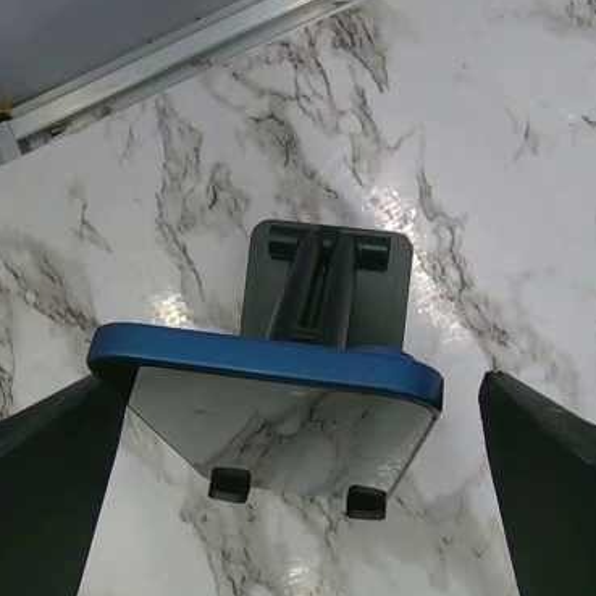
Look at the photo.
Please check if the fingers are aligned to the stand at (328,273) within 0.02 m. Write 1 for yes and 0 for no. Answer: 0
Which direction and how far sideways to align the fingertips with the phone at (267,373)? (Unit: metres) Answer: 0.004 m left
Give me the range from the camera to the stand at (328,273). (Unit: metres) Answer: 0.236 m
